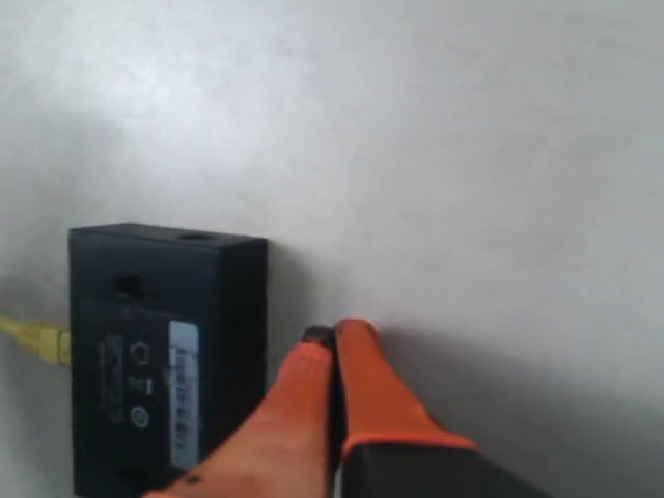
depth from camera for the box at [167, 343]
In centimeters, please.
It's 12.2 cm away.

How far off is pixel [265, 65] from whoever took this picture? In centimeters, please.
Pixel [265, 65] sits about 13.7 cm away.

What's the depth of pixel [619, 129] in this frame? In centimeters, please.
Depth: 10.5 cm.

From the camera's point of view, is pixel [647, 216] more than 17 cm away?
no

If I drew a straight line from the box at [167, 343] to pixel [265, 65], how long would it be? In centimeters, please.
Roughly 7.6 cm in a straight line.

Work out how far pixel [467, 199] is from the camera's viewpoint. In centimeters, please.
Somewhere near 11.8 cm.

